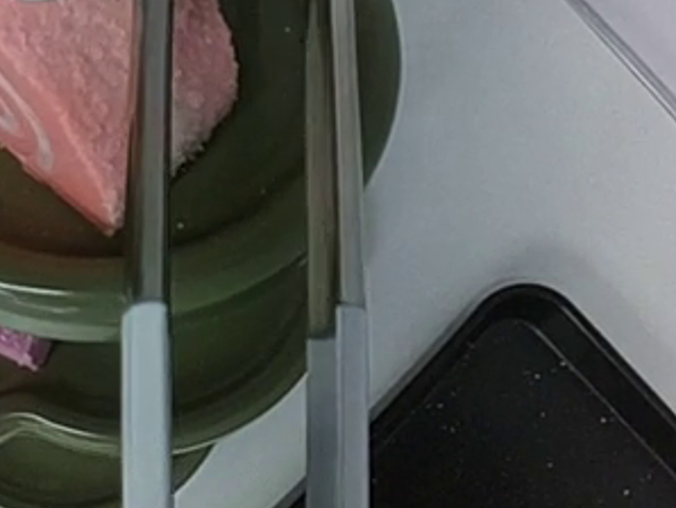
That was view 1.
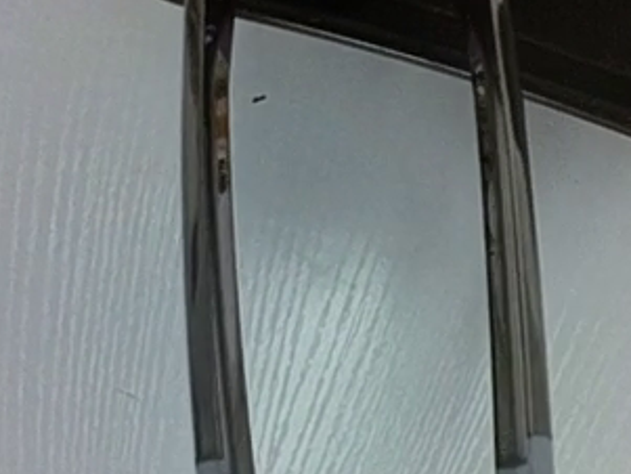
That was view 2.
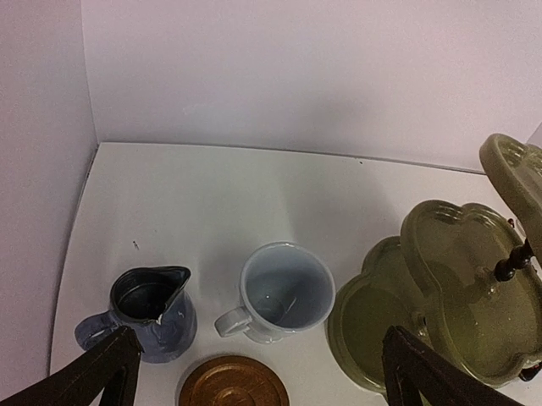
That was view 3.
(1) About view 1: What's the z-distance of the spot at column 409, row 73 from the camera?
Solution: approximately 45.0 cm
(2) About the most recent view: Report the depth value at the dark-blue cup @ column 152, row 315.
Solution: approximately 21.4 cm
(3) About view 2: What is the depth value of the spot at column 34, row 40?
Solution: approximately 19.2 cm
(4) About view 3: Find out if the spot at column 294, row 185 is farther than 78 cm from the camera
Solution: nope
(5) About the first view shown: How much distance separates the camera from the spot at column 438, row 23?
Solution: approximately 46.4 cm
